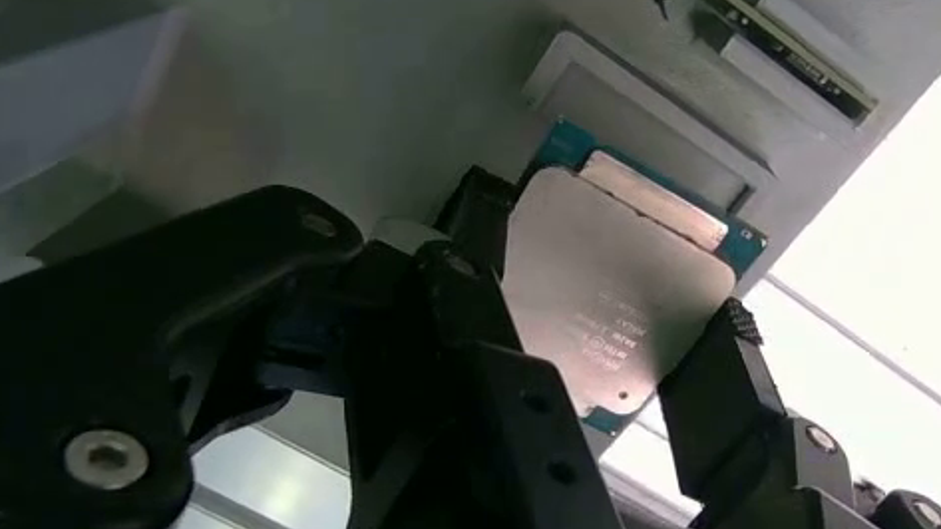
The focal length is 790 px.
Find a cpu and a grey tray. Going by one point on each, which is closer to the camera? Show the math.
Cpu: at (617, 297), depth ≈ 14.6 cm
Grey tray: at (412, 22), depth ≈ 16.7 cm
Compare the depths: 14.6 < 16.7
Answer: cpu
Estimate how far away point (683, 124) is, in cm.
16.5
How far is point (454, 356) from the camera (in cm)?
9.2
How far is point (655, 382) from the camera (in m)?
0.155
